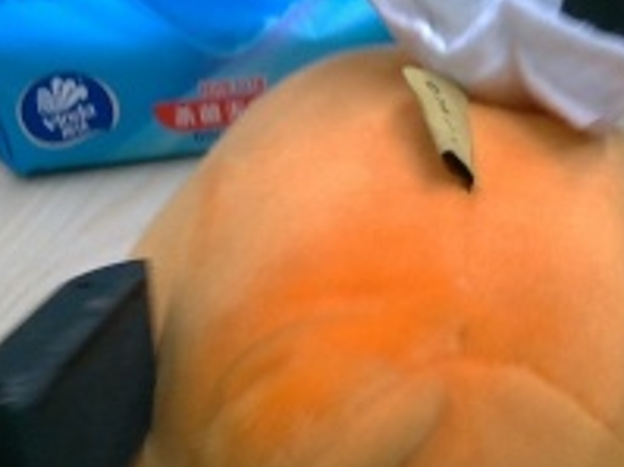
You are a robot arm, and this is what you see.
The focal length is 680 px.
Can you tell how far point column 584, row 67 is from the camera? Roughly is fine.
0.09 m
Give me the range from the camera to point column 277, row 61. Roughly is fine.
0.25 m
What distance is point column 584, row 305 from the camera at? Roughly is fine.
0.08 m
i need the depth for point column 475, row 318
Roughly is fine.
0.08 m
